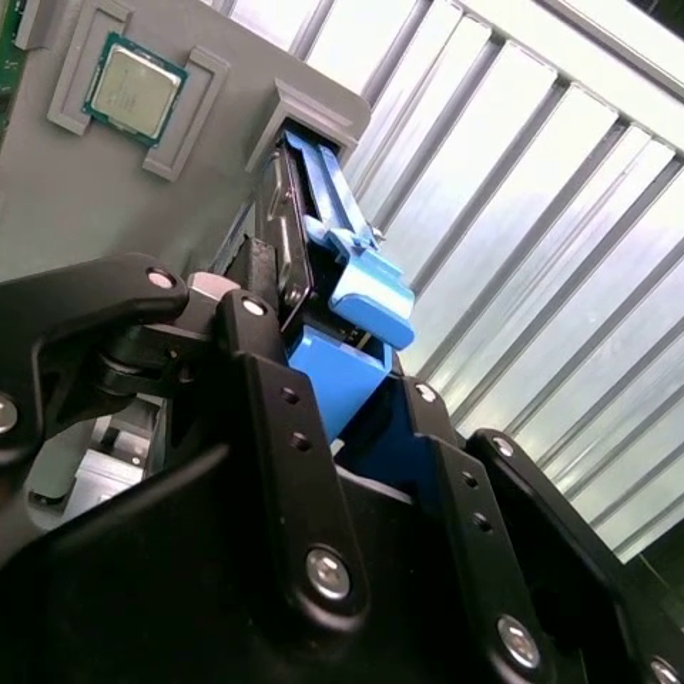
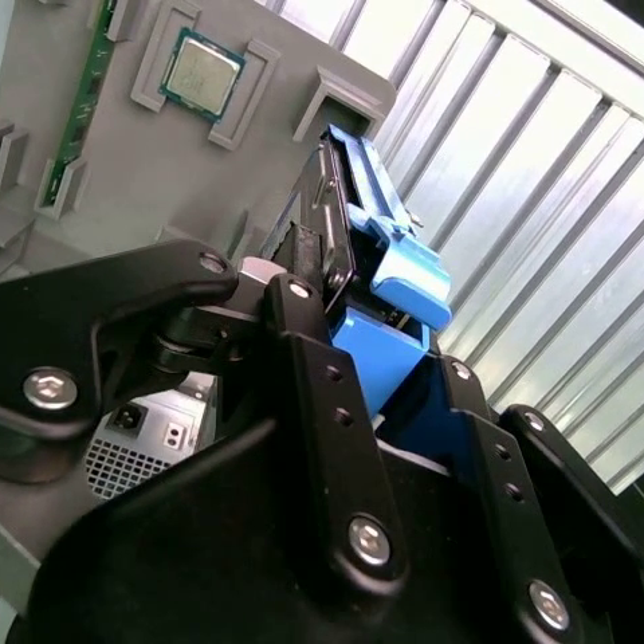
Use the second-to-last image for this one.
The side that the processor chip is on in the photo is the left.
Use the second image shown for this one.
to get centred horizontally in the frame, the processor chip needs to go right.
